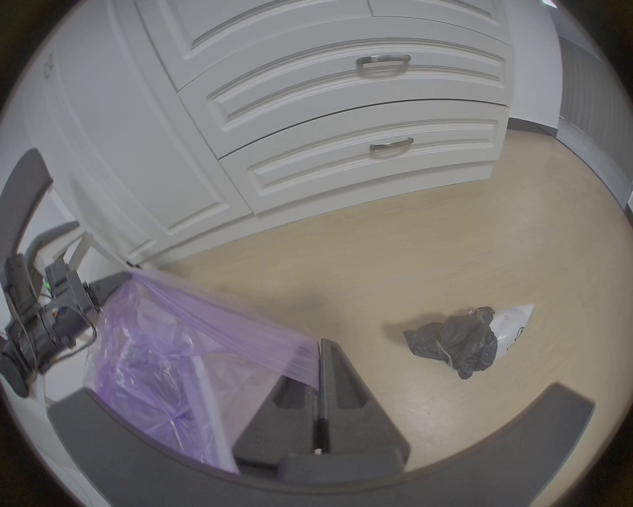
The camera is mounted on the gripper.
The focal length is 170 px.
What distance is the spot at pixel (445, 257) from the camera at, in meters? 0.322 meters
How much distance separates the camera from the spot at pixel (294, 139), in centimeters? 33.0 centimeters
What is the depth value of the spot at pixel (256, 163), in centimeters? 36.2 centimeters
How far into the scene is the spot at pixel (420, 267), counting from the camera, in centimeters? 33.0 centimeters
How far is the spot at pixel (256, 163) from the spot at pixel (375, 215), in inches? 13.1 inches
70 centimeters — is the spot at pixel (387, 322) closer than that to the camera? yep
